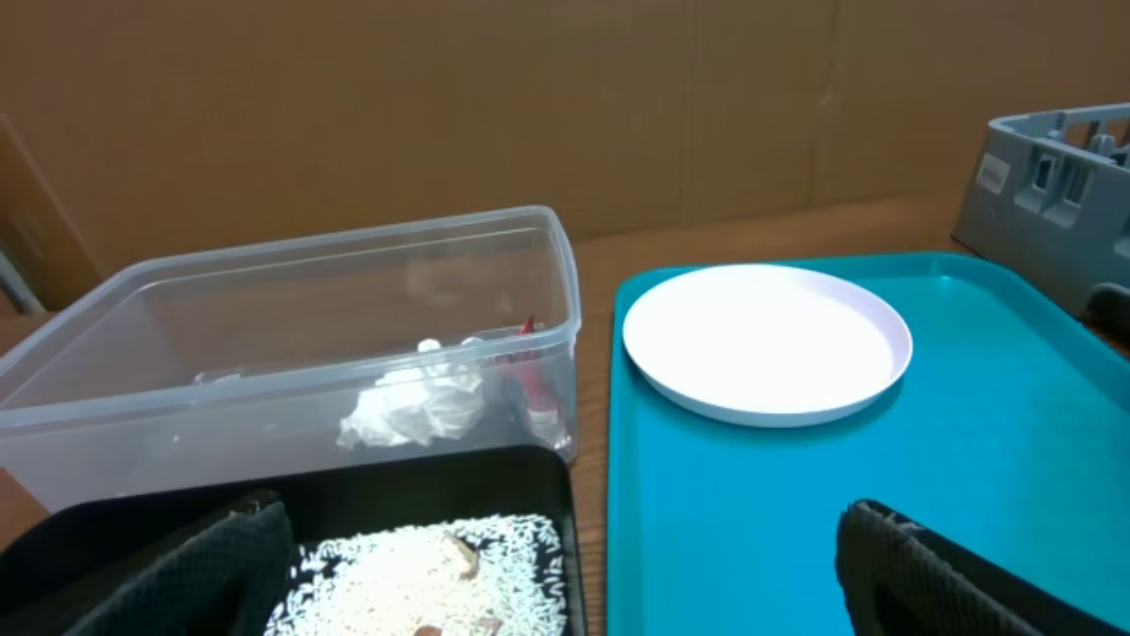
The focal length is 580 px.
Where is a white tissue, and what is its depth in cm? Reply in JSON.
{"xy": [421, 405], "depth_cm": 28.4}
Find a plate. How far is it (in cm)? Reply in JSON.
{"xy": [763, 343], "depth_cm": 40.6}
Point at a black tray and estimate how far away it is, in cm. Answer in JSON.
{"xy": [343, 502], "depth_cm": 28.9}
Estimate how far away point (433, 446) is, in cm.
30.0
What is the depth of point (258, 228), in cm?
59.4
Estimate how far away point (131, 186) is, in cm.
56.4
